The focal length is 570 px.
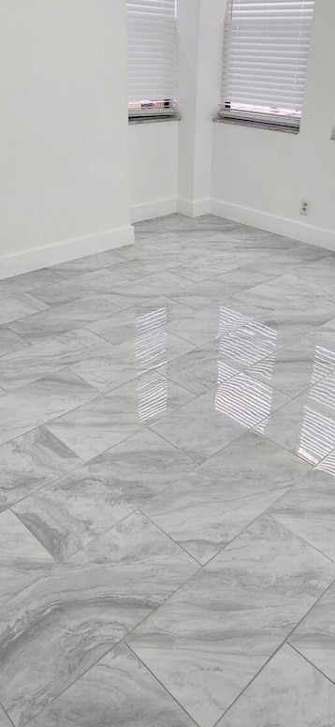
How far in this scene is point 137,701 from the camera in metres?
1.41

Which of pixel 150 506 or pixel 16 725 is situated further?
pixel 150 506

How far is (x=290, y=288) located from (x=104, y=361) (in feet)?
4.74

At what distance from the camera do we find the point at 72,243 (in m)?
3.97

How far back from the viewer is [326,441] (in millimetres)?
2245

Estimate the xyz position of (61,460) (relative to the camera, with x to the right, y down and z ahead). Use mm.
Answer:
(-380, 341, 2151)

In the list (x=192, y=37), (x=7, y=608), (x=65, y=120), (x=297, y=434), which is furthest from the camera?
(x=192, y=37)

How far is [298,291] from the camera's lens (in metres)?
3.56

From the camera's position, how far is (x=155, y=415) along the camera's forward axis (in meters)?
2.39

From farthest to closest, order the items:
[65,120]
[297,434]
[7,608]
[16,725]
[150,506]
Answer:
[65,120] > [297,434] > [150,506] > [7,608] > [16,725]

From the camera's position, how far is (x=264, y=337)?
302cm

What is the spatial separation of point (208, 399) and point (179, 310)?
0.92 m

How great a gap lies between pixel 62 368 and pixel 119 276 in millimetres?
1196

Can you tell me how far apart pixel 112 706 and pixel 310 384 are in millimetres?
1595

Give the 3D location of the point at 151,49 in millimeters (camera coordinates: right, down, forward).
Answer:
(-127, -2445, 4272)

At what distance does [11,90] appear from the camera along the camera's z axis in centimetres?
327

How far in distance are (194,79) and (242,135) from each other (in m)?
0.59

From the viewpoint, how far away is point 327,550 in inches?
70.0

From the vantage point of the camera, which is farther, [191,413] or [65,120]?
[65,120]

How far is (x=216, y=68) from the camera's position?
4.51 meters

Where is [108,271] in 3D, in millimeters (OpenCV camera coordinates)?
(-392, -627, 3827)

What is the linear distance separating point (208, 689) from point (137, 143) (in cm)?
397
